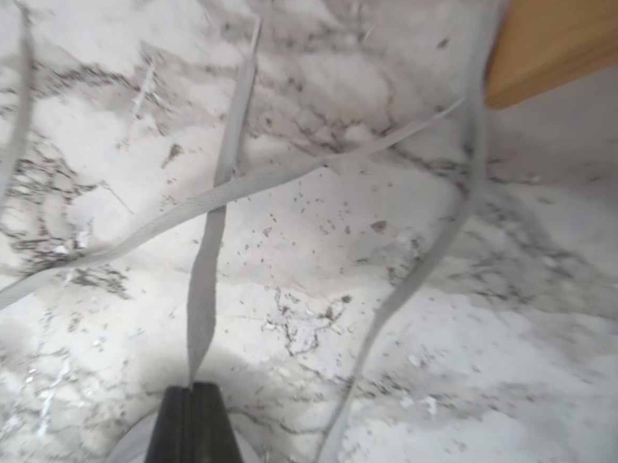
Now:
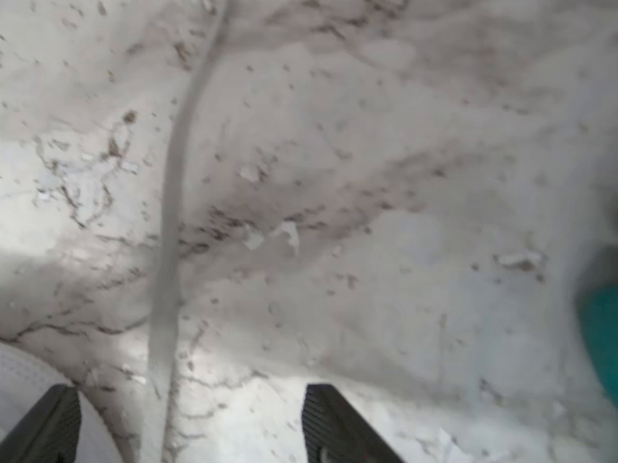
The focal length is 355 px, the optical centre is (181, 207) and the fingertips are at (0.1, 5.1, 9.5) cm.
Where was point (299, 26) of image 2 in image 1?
[467, 286]
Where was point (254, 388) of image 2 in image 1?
out of view
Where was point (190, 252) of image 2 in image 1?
[361, 396]
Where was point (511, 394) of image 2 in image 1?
out of view
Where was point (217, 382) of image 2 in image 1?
out of view
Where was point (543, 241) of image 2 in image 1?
[582, 459]
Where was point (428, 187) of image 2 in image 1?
[522, 405]
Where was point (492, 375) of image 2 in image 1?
out of view
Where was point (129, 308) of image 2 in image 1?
[307, 419]
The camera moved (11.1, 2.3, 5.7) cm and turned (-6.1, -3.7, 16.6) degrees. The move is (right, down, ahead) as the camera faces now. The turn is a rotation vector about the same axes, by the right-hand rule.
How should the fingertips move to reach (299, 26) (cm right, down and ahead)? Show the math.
In image 1: (467, 286)
Lens distortion: small
Without the rotation = (467, 286) rotated by (6.1, 3.7, -16.6) degrees = (511, 159)
Disparity in x = 511 - 299 = 212 px
Pixels from centre = 511 - 181 = 330 px
Depth = (focal length * move right - pixels from centre * move ahead) / disparity = (355 * 11.1 - 330 * 5.7) / 212 = (3940.5 - 1881) / 212 = 2059.5 / 212 = 9.7 cm
Right of the camera: about 3.2 cm
Down from the camera: about -4.6 cm
Offset = (right, down, depth) - fingertips = (3.2, -4.6, 9.7) - (0.1, 5.1, 9.5) = (3.1, -9.7, 0.2) cm
Would closing now pinch that exact spot? no
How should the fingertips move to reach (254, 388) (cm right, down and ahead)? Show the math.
In image 1: out of view, so can't triangulate
Depth by eye: about 11.2 cm
Right of the camera: about 2.3 cm
Down from the camera: about 5.4 cm
Offset = (right, down, depth) - fingertips = (2.3, 5.4, 11.2) - (0.1, 5.1, 9.5) = (2.2, 0.3, 1.7) cm
Would closing now pinch that exact spot? maybe
